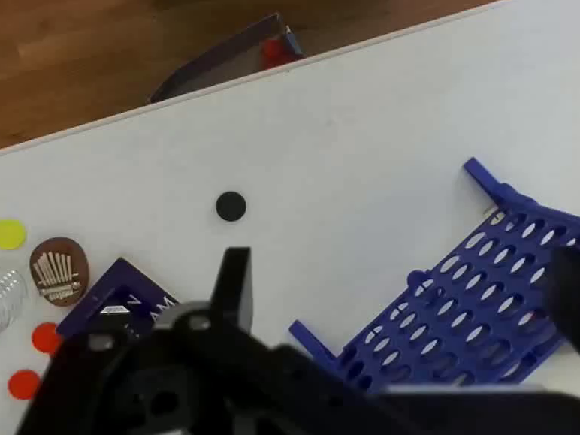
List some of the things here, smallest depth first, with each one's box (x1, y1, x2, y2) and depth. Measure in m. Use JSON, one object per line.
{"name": "black disc", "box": [216, 192, 246, 222], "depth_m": 0.581}
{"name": "red disc", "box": [261, 38, 284, 59], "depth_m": 0.944}

